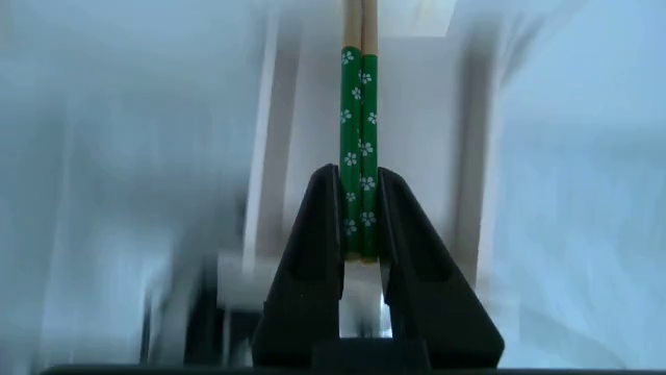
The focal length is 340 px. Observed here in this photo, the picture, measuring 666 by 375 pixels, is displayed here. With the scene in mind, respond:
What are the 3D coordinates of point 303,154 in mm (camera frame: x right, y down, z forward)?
(-55, -63, 667)

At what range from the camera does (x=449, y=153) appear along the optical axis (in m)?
0.637

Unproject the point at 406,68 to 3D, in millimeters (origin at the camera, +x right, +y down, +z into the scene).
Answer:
(141, -222, 636)

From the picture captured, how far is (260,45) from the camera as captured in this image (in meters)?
0.577

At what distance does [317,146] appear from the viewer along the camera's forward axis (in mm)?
662

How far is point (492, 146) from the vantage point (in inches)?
18.72

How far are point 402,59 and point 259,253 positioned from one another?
1.417ft

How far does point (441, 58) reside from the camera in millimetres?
621

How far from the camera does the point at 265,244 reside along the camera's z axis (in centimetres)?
57.6

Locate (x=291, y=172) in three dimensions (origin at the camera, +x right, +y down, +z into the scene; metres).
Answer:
(-0.077, -0.028, 0.668)

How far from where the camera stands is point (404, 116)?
649mm

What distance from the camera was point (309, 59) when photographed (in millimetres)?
639

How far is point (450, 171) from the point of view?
63.4 centimetres

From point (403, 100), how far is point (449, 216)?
9.20 inches
